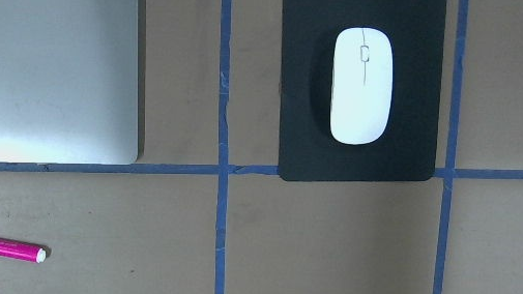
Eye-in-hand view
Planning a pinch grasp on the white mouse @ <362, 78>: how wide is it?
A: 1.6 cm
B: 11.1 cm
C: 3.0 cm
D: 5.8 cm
D
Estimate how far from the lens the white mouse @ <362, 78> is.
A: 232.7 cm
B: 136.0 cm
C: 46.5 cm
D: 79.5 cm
C
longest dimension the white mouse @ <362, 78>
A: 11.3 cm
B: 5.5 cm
A
